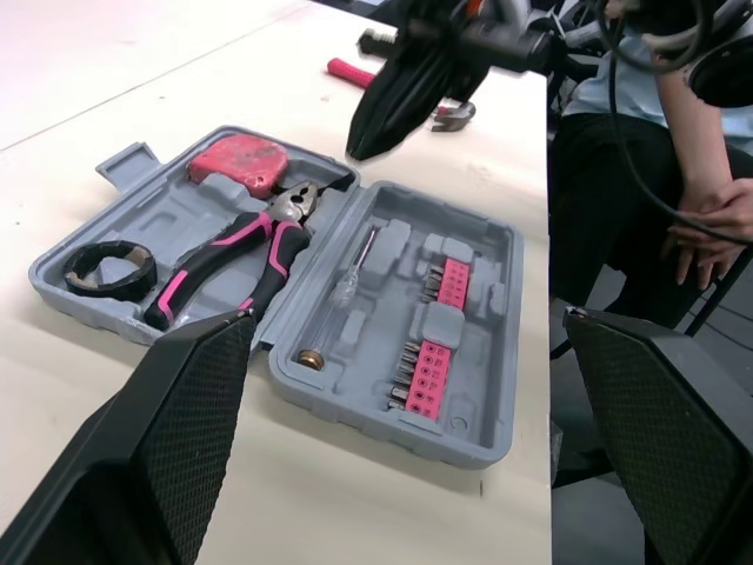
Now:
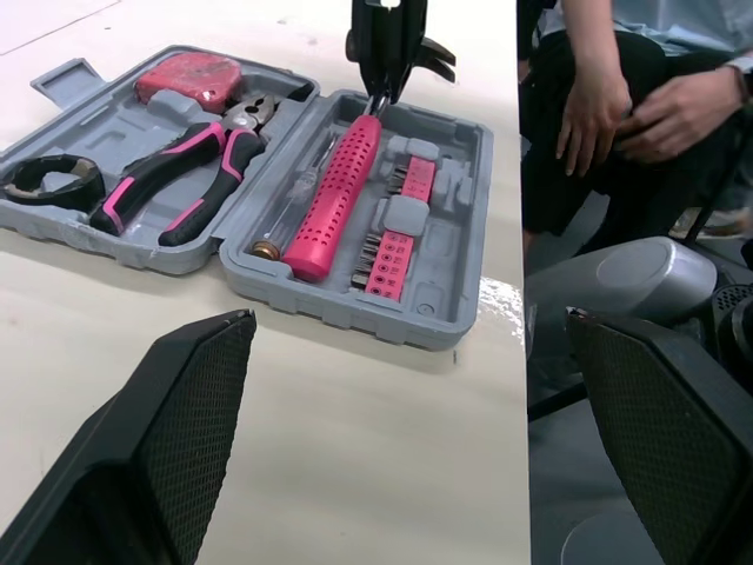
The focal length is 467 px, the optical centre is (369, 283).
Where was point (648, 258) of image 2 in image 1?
hidden
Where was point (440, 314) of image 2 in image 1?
[473, 432]
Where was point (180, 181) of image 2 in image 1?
[228, 272]
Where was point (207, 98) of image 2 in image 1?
[255, 184]
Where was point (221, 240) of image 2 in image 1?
[270, 346]
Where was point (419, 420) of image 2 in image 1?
[452, 547]
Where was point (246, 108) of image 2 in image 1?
[291, 197]
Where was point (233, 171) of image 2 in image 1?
[280, 267]
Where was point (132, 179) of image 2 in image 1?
[185, 272]
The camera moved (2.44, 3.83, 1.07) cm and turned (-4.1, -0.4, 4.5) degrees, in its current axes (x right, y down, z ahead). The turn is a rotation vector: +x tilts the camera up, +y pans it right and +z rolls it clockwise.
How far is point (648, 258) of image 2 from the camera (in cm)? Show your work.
Same point in image 1: hidden, so can't triangulate
Depth ~ 36.7 cm
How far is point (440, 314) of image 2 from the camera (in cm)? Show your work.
Same point in image 1: (473, 432)
Lens distortion: small
Corrected for the turn = (473, 432) rotated by (4.1, 0.4, -4.5) degrees = (484, 388)
Shift in y = 388 - 314 = 74 px
Pixels from centre = 388 - 283 = 105 px
Depth = (focal length * move down - pixels from centre * move ahead) / shift = (467 * 3.83 - 105 * 1.07) / 74 = (1788.61 - 112.35) / 74 = 1676.26 / 74 = 22.7 cm
